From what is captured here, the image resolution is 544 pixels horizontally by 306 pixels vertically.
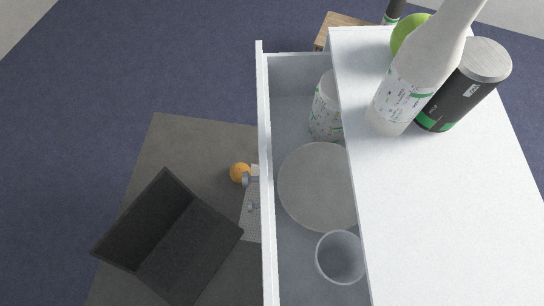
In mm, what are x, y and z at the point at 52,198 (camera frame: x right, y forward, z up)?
(-1386, 1970, -289)

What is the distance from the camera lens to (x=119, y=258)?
91.6cm

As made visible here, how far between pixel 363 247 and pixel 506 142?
26.0cm

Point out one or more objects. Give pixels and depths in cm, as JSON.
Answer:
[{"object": "bowl", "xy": [318, 187], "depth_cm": 57.4}, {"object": "can", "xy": [466, 84], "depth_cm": 34.5}, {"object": "cup", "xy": [340, 257], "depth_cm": 52.3}, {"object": "laptop", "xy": [169, 240], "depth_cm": 101.9}]

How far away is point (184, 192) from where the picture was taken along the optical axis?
1.029 m

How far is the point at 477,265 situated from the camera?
1.210ft

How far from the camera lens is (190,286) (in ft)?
3.164

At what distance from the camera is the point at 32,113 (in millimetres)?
2226

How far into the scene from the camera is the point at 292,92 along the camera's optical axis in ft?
2.126

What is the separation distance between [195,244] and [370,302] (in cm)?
65.8

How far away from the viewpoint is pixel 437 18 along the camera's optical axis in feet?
0.933

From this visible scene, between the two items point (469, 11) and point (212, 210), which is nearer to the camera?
point (469, 11)

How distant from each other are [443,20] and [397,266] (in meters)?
0.267

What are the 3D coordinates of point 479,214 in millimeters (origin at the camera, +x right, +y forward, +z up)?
(263, 394, -78)

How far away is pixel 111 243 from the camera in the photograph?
34.67 inches

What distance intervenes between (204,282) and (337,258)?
0.593 m

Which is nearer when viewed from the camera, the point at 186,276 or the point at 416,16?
the point at 416,16

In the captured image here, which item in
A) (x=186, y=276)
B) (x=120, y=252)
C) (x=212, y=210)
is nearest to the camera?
(x=120, y=252)
